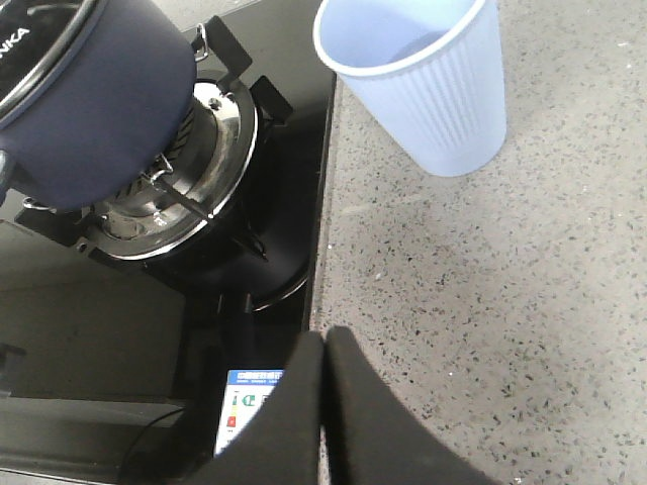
Question: Must the jaws be moved left so they line up with the pale blue ribbed cup?
Answer: nope

Question: How far must I push the gripper forward so the fingertips line up with the pale blue ribbed cup?
Answer: Still 114 mm.

Question: What's the move from fingertips to the lid @ (38, 29), per gripper axis?
Answer: To get to the lid @ (38, 29): 152 mm left, 79 mm up and 191 mm forward.

Question: Quick one: in the hand's frame, is the pale blue ribbed cup up or down from the tool line, and how far?
Answer: Around 65 mm up, I think.

